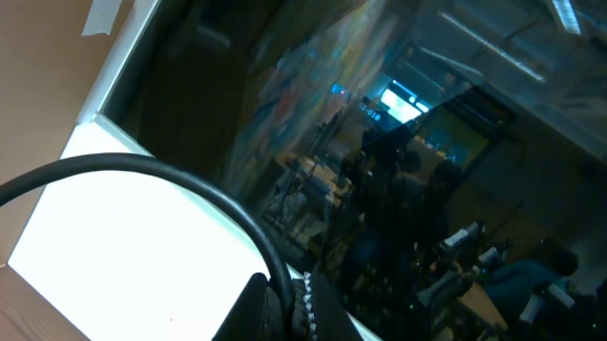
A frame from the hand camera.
(1) Work out whether the surface at (71, 38) or the surface at (168, 266) is the more distant one.
Solution: The surface at (168, 266)
(2) Depth of the surface at (33, 44) from the viewer in centimetres?
Solution: About 45.6 cm
(3) Where along the depth axis is the surface at (44, 294), counting from the camera in centimetres?
Solution: About 71.4 cm
(4) Please tell me the depth of the surface at (30, 60) as seen from the camera. [centimetres]
Solution: About 46.7 cm
